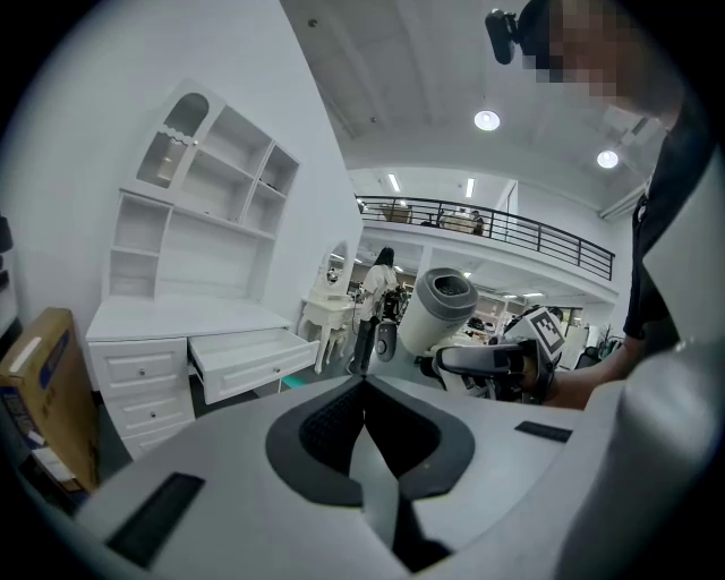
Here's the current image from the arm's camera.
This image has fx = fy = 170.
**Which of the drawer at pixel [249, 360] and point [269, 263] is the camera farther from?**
Point [269, 263]

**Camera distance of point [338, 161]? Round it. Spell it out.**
Six feet

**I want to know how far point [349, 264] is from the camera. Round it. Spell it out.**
Nine feet

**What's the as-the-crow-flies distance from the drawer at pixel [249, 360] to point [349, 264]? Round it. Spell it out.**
Seven feet

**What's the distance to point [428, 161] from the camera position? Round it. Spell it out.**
Thirteen feet

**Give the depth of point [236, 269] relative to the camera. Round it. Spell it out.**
Four feet

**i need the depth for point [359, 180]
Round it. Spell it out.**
Nineteen feet

